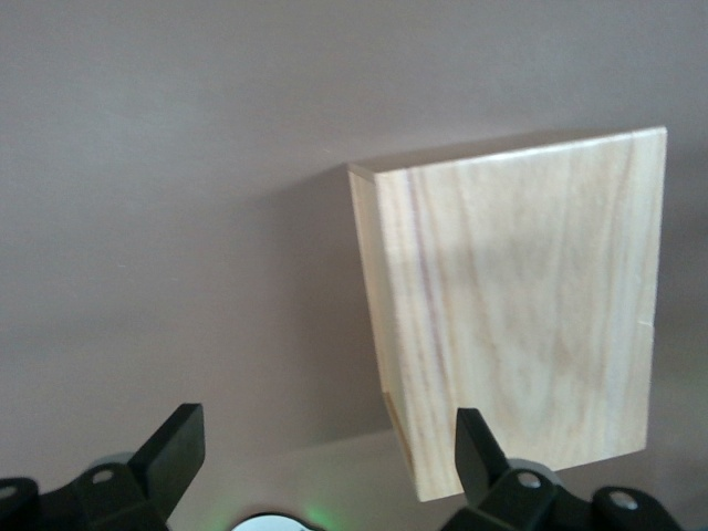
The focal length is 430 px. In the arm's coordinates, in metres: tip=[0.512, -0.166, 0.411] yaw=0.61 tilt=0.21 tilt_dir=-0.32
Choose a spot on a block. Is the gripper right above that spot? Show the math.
Block: at (510, 251)
Spot straight below the gripper: (310, 239)
Offset right in the image ≈ 0.175 m
Offset up in the image ≈ 0.019 m (measured in the arm's xy plane; from this camera angle, the point appears below the landing spot)
Image right, in the arm's axes = (cos(yaw), sin(yaw)) = (cos(0.61), sin(0.61)) = (0.820, 0.573)
Image up, in the arm's axes = (-sin(yaw), cos(yaw)) = (-0.573, 0.820)
Move = offset right × image right + offset up × image up = 0.175 × (0.820, 0.573) + 0.019 × (-0.573, 0.820) = (0.133, 0.116) m
Goal = tip + move = (0.512, -0.166) + (0.133, 0.116) = (0.645, -0.050) m
Length of the move = √(0.133² + 0.116²) = 0.176 m
Lined up (within 0.02 m)? 0.176 ≥ 0.02, so no
